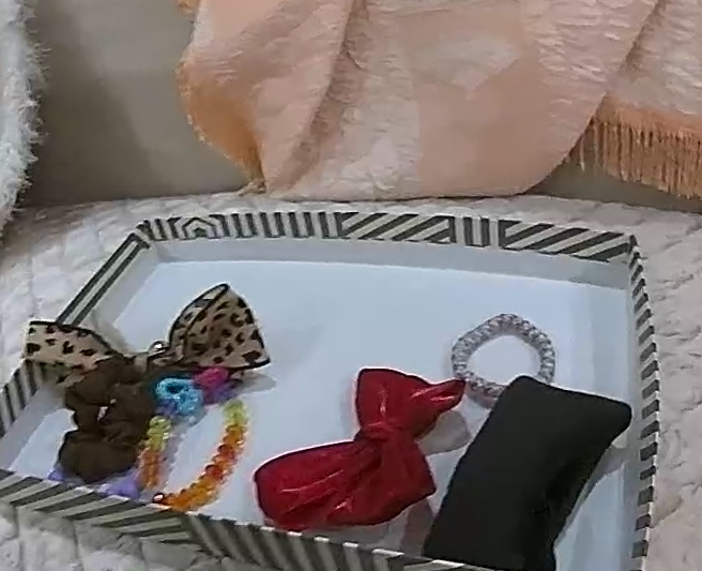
Looking at the leopard bow at (219,333) and the striped tray at (305,555), the one further back is the leopard bow.
distance from the striped tray at (305,555) to the red bow at (353,464) is roughly 1.9 inches
The direct distance between the point at (336,567) and the point at (291,16) works out to 14.8 inches.
The distance of the point at (338,183) from the leopard bow at (219,333) is about 8.4 inches.
Comparing the point at (227,263) and the red bow at (353,464), the more distant object is the point at (227,263).
